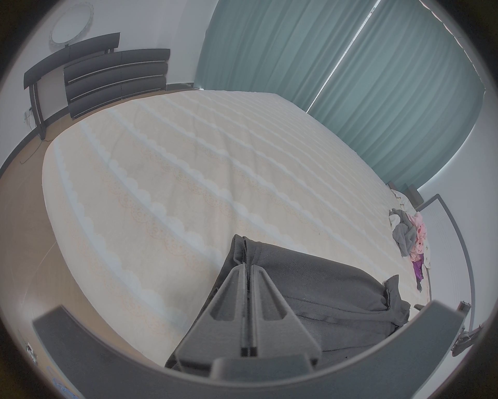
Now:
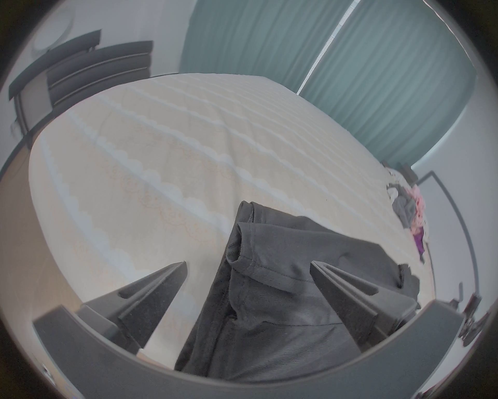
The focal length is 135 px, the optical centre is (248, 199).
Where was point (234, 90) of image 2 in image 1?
[243, 112]
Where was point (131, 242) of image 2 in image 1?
[140, 266]
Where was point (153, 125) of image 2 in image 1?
[162, 153]
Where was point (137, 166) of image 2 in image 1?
[146, 197]
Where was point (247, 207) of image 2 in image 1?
[239, 242]
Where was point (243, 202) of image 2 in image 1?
[236, 235]
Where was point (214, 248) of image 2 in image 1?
[207, 278]
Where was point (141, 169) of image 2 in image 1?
[149, 200]
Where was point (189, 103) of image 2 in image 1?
[198, 128]
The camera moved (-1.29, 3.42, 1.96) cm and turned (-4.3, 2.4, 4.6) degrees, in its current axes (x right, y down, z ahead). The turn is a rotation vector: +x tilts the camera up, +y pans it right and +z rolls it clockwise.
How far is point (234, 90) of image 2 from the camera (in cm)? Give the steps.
Match in image 1: (243, 112)
Lens distortion: too large to triangulate
Depth ≈ 37.3 cm
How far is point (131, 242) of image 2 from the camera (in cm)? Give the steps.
Match in image 1: (140, 266)
Lens distortion: too large to triangulate
Depth ≈ 8.7 cm
